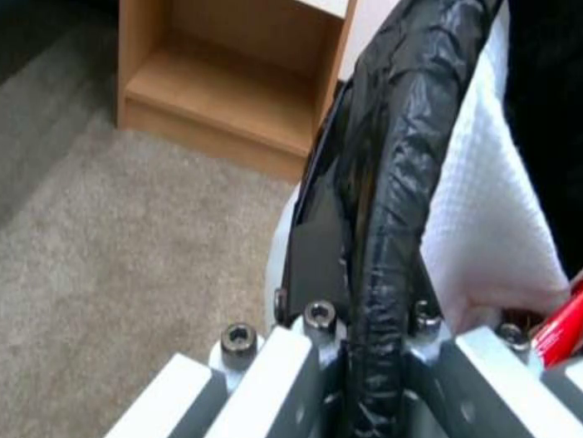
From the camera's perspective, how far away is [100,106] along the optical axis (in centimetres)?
81.2

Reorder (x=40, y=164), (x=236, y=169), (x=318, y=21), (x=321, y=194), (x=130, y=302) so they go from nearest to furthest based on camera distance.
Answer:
1. (x=321, y=194)
2. (x=130, y=302)
3. (x=40, y=164)
4. (x=236, y=169)
5. (x=318, y=21)

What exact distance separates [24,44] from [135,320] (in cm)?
62.2

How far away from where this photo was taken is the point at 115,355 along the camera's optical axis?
504 mm

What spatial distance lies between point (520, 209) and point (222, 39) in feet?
3.135

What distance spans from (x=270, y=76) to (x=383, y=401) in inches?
35.90

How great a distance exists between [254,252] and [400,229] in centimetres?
60.7

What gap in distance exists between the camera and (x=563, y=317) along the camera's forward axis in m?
0.155

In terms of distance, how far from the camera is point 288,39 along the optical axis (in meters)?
0.975

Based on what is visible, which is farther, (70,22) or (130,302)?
(70,22)

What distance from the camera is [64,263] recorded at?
0.567 m

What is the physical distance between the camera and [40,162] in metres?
0.673

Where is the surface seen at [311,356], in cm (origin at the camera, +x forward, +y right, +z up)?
(8.1, 0.4, -2.1)

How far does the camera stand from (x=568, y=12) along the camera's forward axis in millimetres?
159

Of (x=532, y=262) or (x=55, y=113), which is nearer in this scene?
(x=532, y=262)

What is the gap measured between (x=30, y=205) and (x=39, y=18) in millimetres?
519

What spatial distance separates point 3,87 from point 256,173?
0.482 m

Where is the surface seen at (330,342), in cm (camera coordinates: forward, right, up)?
(9.0, 0.9, -2.1)

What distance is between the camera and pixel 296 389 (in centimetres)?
7.6

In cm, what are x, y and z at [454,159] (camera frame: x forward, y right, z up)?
(11.6, 4.8, 1.3)

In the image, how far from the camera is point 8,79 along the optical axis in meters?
0.786

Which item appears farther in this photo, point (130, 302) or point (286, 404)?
point (130, 302)

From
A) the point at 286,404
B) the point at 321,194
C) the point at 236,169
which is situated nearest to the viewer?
the point at 286,404
